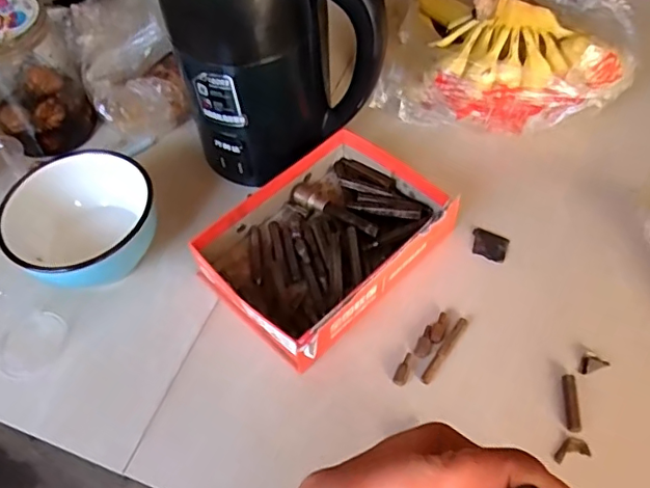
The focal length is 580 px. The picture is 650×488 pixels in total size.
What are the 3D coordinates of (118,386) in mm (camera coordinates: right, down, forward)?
(-180, 125, 508)

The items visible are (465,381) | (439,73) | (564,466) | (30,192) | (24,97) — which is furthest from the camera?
(24,97)

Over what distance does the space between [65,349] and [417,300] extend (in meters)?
0.326

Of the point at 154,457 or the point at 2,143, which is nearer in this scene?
the point at 154,457

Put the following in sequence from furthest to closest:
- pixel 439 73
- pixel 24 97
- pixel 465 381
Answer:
pixel 24 97, pixel 439 73, pixel 465 381

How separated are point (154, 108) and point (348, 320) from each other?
331 millimetres

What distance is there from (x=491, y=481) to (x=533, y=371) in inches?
12.70

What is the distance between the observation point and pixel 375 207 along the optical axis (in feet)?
1.879

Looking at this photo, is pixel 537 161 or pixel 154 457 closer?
pixel 154 457

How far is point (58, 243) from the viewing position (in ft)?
1.919

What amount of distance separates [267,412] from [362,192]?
9.19 inches

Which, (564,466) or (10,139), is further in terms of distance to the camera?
(10,139)

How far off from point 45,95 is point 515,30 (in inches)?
20.26

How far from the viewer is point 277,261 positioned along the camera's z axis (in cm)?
55.6

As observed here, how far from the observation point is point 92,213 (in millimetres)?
597

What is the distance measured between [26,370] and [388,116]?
0.450m

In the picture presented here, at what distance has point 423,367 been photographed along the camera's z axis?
49.7cm

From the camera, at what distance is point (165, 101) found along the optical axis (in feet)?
2.136

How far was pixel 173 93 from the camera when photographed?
2.146 feet

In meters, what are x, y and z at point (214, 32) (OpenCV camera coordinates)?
(-0.102, -0.194, 0.534)

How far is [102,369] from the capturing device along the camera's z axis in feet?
1.713

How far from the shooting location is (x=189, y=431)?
489 mm

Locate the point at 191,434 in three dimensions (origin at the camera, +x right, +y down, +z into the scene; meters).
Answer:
(-0.112, 0.160, 0.489)
